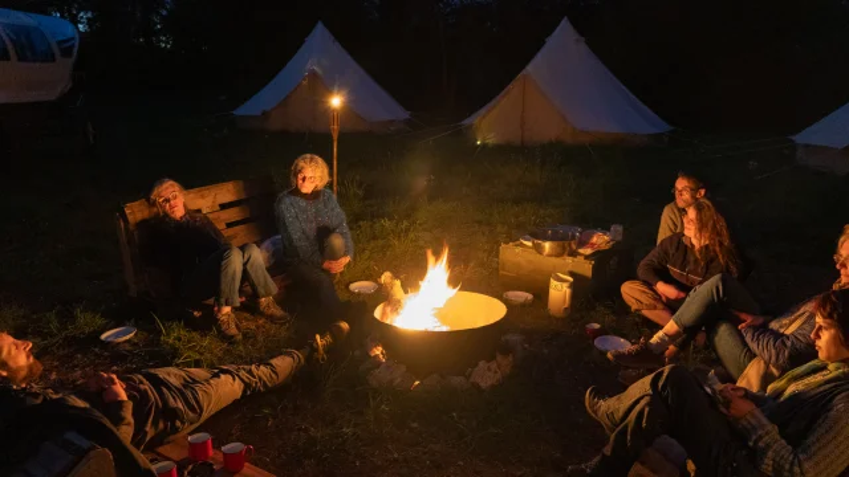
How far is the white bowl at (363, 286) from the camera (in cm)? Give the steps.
Edge pixels: (347, 287), (378, 287)
Real size ≈ 26.7 cm
Size in pixels = 378 - 347 = 31 px
Focal length ≈ 620 px
Distance = focal length × real size / size in pixels = 620 × 26.7 / 31 = 534.0 cm
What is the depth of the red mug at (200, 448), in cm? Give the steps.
Edge pixels: (200, 432), (200, 461)
Real size ≈ 13.6 cm
Size in pixels = 461 - 432 = 29 px
Distance = focal length × real size / size in pixels = 620 × 13.6 / 29 = 290.8 cm
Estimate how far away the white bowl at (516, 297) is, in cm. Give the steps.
Edge pixels: (502, 297), (533, 297)
Real size ≈ 25.9 cm
Size in pixels = 533 - 502 = 31 px
Distance = focal length × real size / size in pixels = 620 × 25.9 / 31 = 518.0 cm
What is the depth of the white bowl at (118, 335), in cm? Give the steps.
Edge pixels: (100, 340), (136, 329)
Real size ≈ 27.1 cm
Size in pixels = √((136 - 100)² + (340 - 329)²) = 38 px
Distance = focal length × real size / size in pixels = 620 × 27.1 / 38 = 442.2 cm
